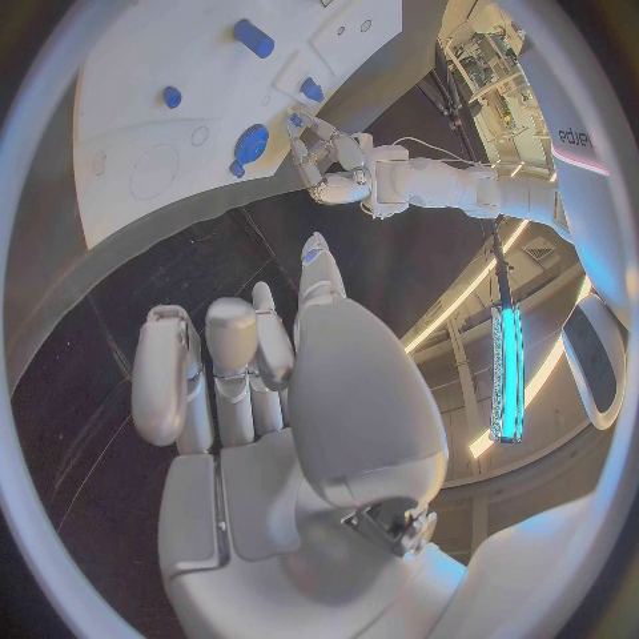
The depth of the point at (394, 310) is 105 centimetres.
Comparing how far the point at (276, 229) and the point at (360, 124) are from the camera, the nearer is the point at (360, 124).
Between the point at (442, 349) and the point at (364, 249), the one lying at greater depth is the point at (442, 349).
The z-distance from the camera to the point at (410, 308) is 104 centimetres.
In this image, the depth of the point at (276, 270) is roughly 89 centimetres.
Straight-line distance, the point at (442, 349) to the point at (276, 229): 298 centimetres.
